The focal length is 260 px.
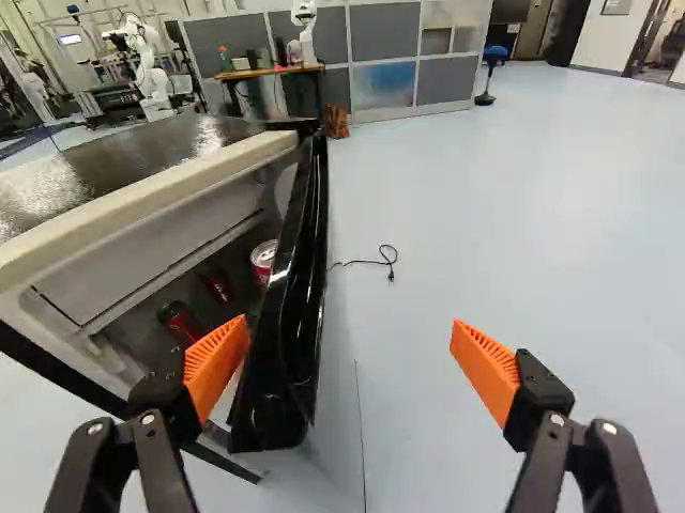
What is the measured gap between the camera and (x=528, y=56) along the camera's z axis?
22.152 feet

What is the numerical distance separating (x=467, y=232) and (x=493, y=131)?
2121 mm

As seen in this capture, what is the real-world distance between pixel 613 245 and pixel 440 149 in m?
1.739

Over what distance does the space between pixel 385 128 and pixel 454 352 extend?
3609 millimetres

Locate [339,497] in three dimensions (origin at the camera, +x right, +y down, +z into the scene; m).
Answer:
(-0.039, 0.596, 0.655)

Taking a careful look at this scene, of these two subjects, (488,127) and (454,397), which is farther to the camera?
(488,127)

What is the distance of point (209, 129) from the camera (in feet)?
1.510

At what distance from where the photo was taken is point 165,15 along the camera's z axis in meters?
4.975

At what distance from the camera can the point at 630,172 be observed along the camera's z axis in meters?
1.990

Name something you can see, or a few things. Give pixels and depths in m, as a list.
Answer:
- fridge (130,160): 0.363 m
- drink cans (183,324): 0.551 m

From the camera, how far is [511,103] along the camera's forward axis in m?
3.832

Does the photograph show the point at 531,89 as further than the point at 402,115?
Yes

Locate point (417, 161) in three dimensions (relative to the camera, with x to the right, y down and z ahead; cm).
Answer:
(59.8, -101.2, 239.5)

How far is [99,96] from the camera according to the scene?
4.129 m

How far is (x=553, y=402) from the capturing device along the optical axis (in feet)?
0.357

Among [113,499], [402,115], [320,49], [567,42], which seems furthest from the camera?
[567,42]

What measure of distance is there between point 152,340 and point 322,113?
3.086 meters

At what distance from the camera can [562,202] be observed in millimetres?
1726
